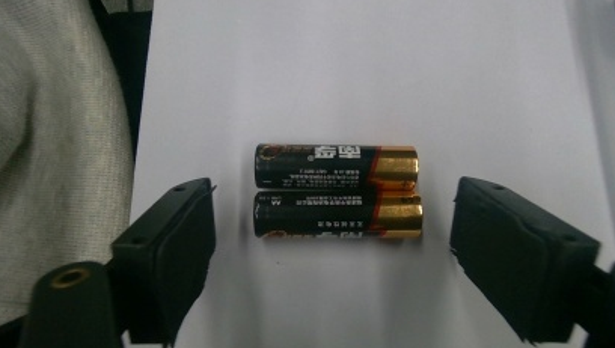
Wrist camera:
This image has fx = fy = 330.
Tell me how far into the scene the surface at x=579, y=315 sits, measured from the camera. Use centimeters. Somewhere near 6.2 cm.
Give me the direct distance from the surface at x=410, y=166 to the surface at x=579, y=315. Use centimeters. Looks like 5.0 cm.
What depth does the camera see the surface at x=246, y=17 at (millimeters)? Maybe 123 mm.
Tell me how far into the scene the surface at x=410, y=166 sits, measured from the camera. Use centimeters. About 9.7 cm.
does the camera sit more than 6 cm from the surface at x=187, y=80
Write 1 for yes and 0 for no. 1
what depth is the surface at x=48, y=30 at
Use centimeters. Looks like 16.4 cm.
